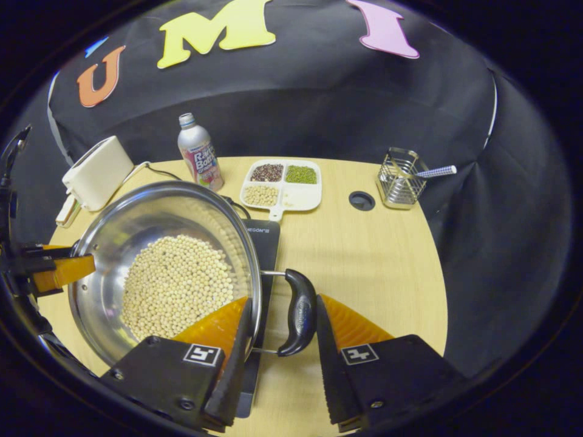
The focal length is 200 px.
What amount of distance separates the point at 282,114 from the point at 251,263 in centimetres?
47.7

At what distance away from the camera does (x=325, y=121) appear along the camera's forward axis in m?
0.47

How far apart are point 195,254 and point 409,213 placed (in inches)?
15.47

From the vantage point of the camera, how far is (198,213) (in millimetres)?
202

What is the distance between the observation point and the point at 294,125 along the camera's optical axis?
1.591 ft

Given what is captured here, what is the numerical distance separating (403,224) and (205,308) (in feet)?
1.19

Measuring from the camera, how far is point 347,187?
0.40 meters

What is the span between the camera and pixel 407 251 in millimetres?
299

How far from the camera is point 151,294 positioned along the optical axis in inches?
6.76

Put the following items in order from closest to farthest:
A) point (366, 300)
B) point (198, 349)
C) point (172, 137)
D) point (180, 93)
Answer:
1. point (198, 349)
2. point (366, 300)
3. point (180, 93)
4. point (172, 137)

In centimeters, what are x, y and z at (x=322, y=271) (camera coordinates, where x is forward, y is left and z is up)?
(28.1, -4.8, -9.0)

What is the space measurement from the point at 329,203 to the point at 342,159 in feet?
0.94

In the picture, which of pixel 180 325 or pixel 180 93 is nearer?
pixel 180 325

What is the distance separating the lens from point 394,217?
34.8cm

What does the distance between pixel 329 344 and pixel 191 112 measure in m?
0.63

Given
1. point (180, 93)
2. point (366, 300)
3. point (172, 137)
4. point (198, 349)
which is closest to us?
point (198, 349)

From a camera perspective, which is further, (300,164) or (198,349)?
(300,164)

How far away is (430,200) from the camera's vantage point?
2.214 ft

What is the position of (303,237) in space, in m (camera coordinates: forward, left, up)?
(0.320, -0.020, -0.036)

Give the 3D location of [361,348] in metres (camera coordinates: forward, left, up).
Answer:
(0.063, -0.032, -0.064)

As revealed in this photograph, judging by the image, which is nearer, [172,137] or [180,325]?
[180,325]

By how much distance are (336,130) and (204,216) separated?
46.1cm

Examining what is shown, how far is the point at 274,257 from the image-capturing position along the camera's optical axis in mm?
251
